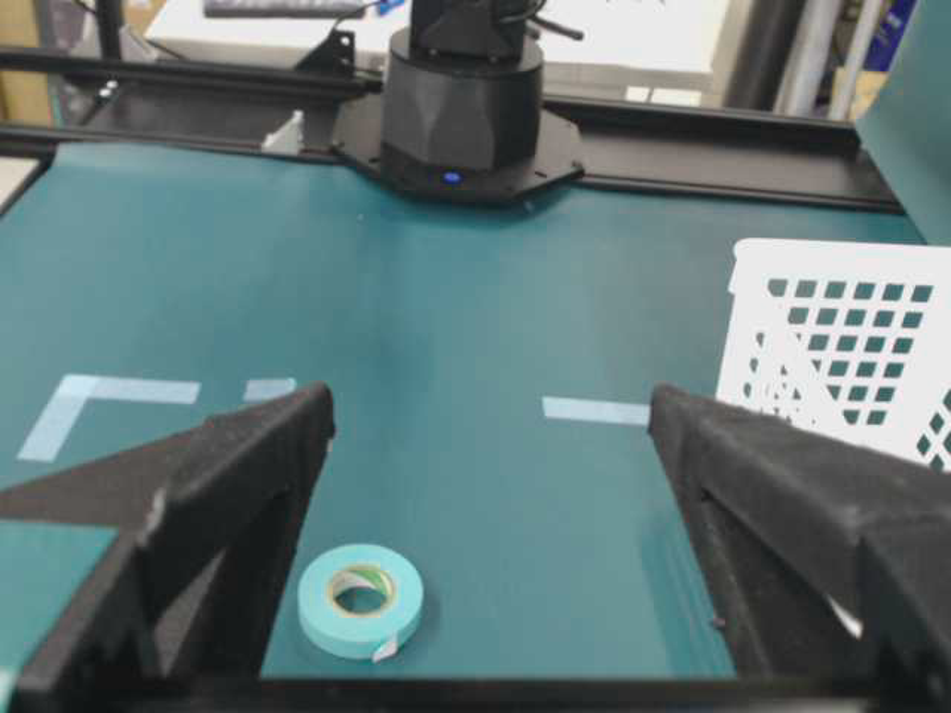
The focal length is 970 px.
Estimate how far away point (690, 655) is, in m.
0.420
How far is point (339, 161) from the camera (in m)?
0.766
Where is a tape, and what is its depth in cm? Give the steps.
Pixel: (375, 635)
Edge pixels: (297, 595), (421, 608)
Span in pixels = sqrt((421 - 297)^2 + (608 - 595)^2) = 125 px
Actual span ≈ 5.3 cm
Distance from the camera = focal length * actual span / span in pixels = 970 * 5.3 / 125 = 41.1 cm
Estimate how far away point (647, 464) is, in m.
0.519
